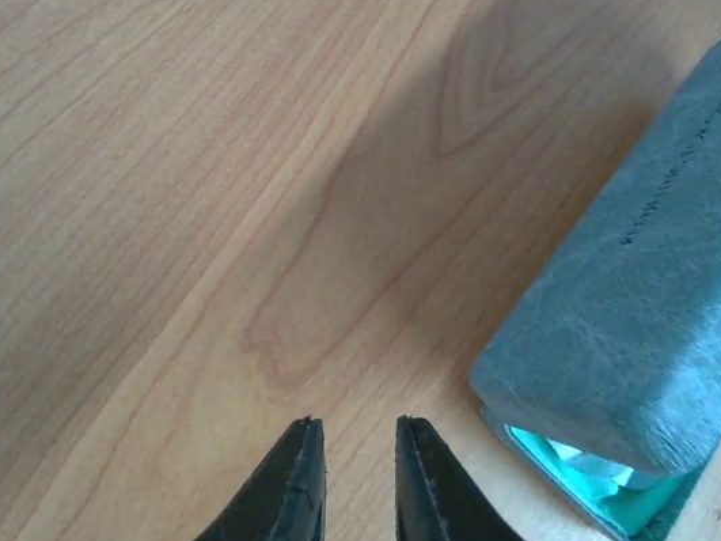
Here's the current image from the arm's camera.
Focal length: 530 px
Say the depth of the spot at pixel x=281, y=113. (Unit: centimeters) 16.9 centimeters.
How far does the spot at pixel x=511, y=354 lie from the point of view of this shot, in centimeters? 13.6 centimeters.
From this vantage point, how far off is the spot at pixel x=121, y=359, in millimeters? 149 millimeters.
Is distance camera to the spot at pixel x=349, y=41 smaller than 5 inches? No.
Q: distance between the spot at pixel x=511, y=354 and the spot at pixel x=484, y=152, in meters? 0.079 meters.
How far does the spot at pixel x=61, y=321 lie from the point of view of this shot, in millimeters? 146 millimeters.
